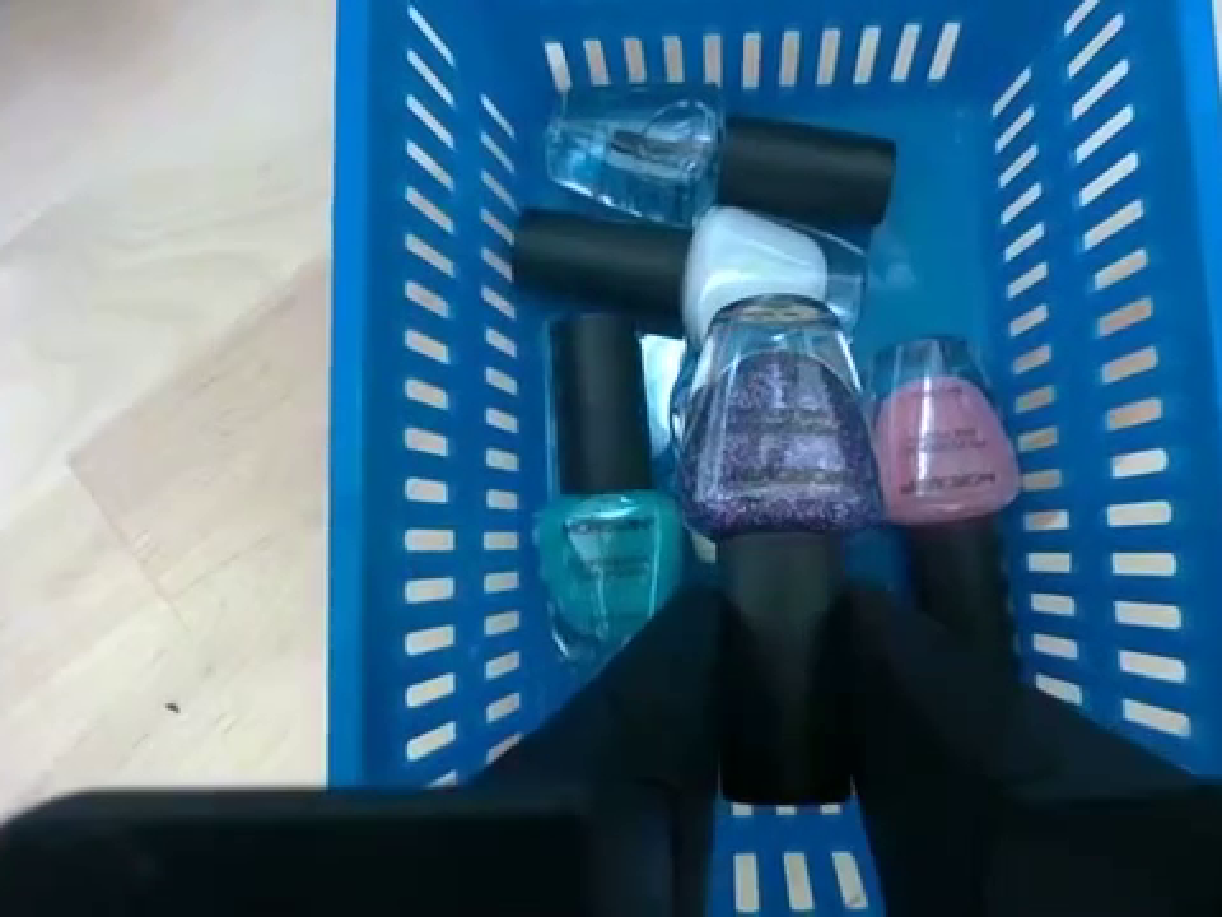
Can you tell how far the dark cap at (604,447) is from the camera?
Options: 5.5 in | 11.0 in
5.5 in
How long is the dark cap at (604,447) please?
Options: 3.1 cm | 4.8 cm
3.1 cm
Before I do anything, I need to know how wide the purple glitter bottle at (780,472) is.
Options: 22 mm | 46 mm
22 mm
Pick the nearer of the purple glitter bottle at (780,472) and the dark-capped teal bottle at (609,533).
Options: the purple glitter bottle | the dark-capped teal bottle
the purple glitter bottle
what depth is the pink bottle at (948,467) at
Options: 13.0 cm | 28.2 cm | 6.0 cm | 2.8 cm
13.0 cm
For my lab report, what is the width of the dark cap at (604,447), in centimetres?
1.6 cm
